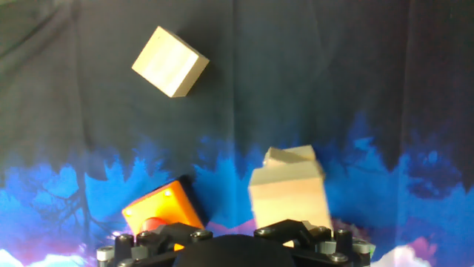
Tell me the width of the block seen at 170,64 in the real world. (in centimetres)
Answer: Side to side, the width of the block seen at 170,64 is about 7.6 centimetres.
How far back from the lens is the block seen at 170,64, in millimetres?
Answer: The block seen at 170,64 lies at roughly 397 millimetres from the camera.
